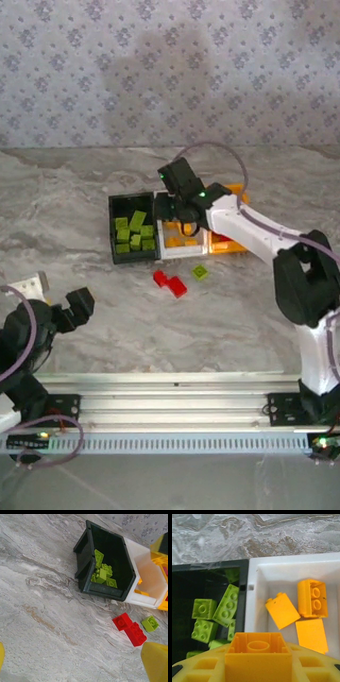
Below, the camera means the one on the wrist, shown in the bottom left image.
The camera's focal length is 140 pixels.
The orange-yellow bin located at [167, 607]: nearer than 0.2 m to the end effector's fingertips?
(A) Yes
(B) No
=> B
